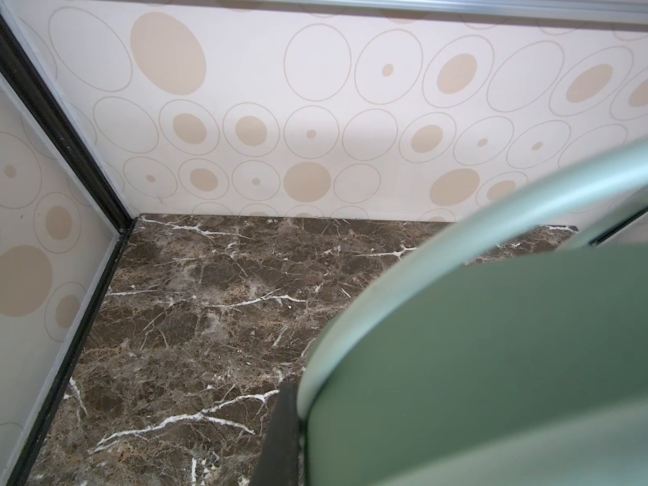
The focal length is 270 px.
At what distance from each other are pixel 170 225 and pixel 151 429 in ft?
1.25

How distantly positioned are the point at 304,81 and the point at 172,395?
1.709 feet

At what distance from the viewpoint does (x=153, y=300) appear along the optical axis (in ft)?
1.67

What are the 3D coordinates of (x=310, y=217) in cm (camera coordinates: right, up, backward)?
(-3.6, 5.8, -67.2)

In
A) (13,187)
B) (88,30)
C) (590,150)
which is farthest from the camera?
(590,150)

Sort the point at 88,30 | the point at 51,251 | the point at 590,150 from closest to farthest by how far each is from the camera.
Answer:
1. the point at 88,30
2. the point at 51,251
3. the point at 590,150

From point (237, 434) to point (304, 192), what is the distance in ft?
1.46

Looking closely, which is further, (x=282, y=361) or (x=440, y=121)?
(x=440, y=121)

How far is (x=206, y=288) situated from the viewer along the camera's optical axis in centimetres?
53.6

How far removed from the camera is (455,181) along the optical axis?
24.84 inches

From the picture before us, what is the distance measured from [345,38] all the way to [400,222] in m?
0.41

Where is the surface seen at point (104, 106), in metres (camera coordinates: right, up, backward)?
(-0.373, 0.216, -0.438)

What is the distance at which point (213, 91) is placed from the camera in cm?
43.8

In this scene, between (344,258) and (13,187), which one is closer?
(13,187)

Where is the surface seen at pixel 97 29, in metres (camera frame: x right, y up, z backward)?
(-0.317, 0.278, -0.359)

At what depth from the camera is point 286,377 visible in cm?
46.4

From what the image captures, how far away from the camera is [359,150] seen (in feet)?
1.81

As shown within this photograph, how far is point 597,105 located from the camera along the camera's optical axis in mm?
513

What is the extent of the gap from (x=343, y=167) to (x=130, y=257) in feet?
1.59

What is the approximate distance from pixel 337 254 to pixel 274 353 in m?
0.24

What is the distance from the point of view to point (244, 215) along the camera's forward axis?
653 millimetres

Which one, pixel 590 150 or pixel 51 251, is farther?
pixel 590 150

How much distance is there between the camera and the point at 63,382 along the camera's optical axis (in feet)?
1.47
